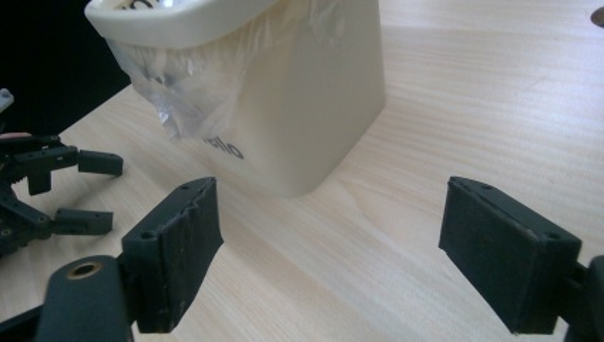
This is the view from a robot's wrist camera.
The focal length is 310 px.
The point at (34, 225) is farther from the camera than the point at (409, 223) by 39 millimetres.
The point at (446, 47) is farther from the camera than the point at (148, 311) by 239 millimetres.
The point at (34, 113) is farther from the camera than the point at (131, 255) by 750 millimetres.
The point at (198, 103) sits 179 millimetres from the camera.
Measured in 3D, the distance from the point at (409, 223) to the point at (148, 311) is 165 millimetres.
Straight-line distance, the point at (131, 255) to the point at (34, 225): 243 millimetres.
